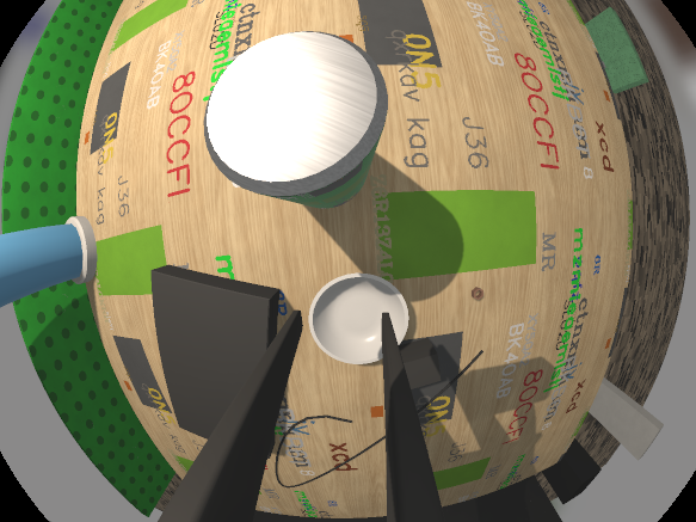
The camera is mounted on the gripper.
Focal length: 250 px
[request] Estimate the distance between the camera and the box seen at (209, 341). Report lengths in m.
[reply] Roughly 0.18 m.
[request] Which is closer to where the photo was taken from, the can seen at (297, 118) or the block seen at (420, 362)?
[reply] The can.
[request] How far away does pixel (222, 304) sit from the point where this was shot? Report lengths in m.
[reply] Roughly 0.18 m.
